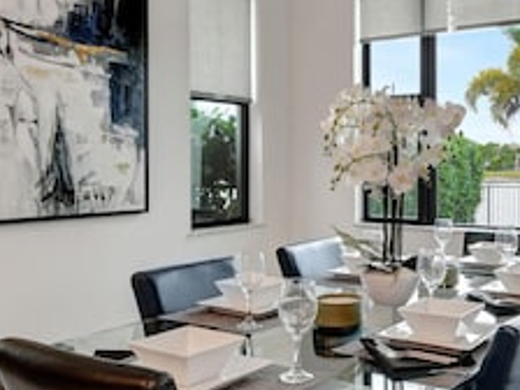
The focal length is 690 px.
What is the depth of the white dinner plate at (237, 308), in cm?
221.5
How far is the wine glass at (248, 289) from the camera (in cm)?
215.0
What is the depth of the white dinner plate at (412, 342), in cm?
186.3
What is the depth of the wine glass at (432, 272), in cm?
226.4
